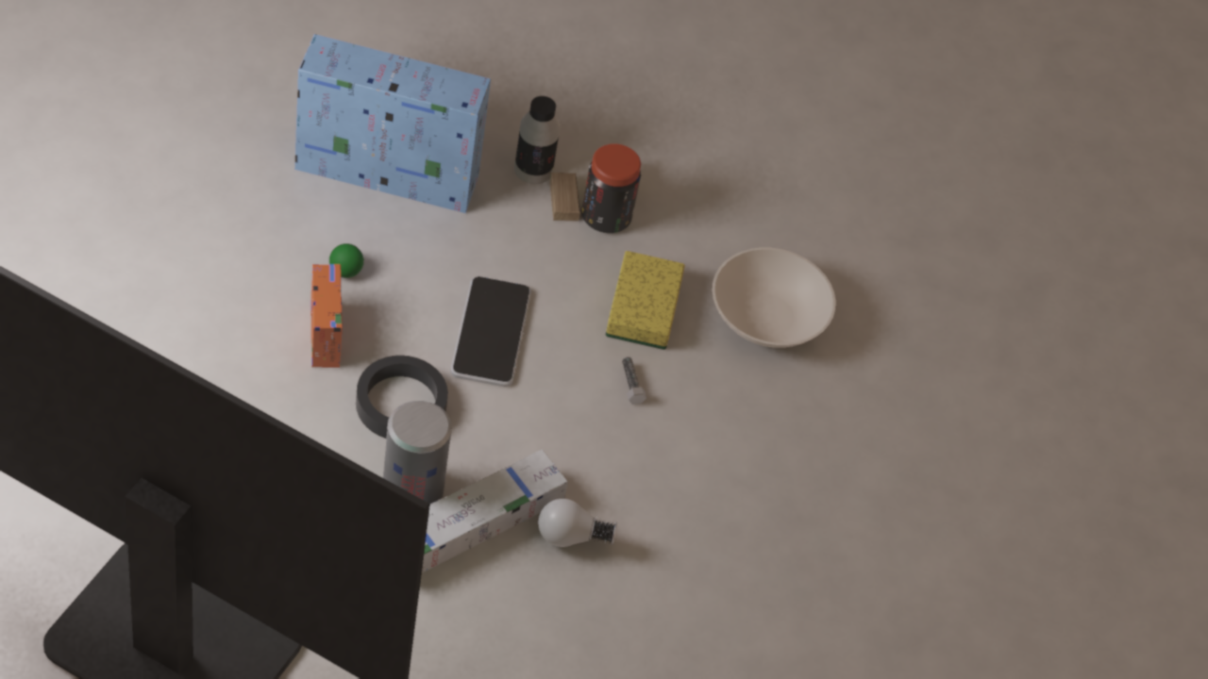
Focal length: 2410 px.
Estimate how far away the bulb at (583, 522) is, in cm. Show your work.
Physical size ≈ 8.3 cm
Endpoints: (539, 522), (616, 522)
Size in the image = 616 - 539 = 77 px
Distance from the camera = focal length * physical size / size in the image = 2410 * 8.3 / 77 = 259.8 cm
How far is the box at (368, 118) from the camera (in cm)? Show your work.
Physical size ≈ 21.6 cm
Endpoints: (297, 100), (481, 147)
Size in the image = sqrt((481 - 297)^2 + (147 - 100)^2) = 190 px
Distance from the camera = focal length * physical size / size in the image = 2410 * 21.6 / 190 = 274.0 cm
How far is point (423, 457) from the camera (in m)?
2.474
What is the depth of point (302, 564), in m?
2.171
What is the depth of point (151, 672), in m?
2.394
